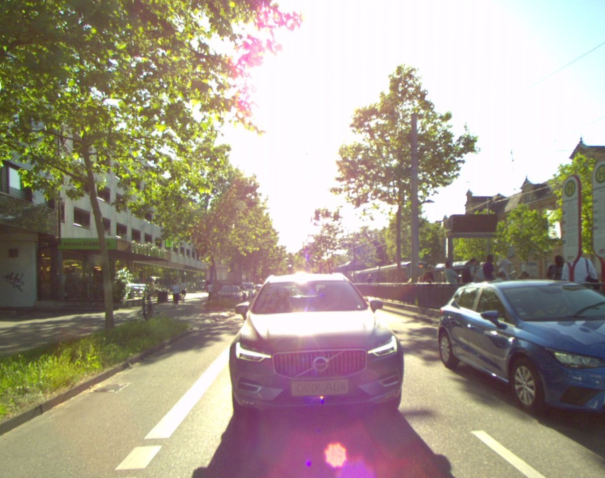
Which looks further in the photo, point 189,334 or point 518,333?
point 189,334

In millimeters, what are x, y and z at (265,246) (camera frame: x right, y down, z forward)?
(-3714, 916, 44065)

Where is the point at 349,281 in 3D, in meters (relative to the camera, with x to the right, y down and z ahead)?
(4.38, 3.99, 38.92)

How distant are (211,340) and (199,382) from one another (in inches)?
216

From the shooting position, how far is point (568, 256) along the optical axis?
841cm

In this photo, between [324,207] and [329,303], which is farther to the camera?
[324,207]

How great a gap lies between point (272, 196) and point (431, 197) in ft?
38.7

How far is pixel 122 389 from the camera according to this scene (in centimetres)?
685

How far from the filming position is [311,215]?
5896 cm

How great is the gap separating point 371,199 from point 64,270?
18426 millimetres

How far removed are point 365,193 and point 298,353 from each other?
23068 millimetres

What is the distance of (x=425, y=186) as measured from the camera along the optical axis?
21868mm

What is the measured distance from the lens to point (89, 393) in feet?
21.1

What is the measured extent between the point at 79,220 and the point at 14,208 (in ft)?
50.3

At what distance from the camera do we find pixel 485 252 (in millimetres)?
57403

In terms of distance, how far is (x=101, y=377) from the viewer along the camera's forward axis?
7.22 m

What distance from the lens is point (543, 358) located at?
440 cm

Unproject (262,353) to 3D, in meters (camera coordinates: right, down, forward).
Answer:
(-0.40, 1.17, 4.24)

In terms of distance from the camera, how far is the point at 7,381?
5980 millimetres

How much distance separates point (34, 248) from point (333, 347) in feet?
84.1

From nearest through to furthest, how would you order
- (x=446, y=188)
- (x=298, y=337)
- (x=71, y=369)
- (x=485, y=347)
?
(x=298, y=337) → (x=485, y=347) → (x=71, y=369) → (x=446, y=188)

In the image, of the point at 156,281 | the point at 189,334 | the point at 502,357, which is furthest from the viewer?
the point at 156,281

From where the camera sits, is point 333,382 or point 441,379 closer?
point 333,382
